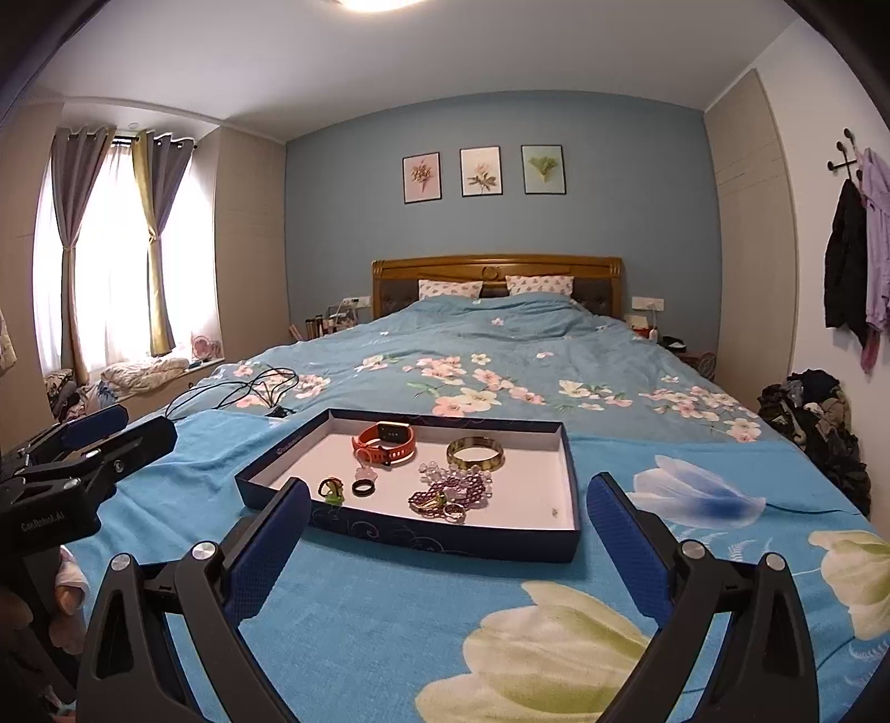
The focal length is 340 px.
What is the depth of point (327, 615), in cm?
17.1
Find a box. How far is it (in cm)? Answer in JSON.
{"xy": [529, 515], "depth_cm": 26.5}
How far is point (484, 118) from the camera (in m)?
1.95
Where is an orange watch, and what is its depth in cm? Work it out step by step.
Pixel: (369, 450)
Opposite edges: (352, 444), (415, 444)
Size in the image = 415 - 352 = 63 px
Actual size ≈ 7.0 cm
Depth = focal length * actual size / size in the image = 340 * 7.0 / 63 = 37.8 cm
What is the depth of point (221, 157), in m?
1.75
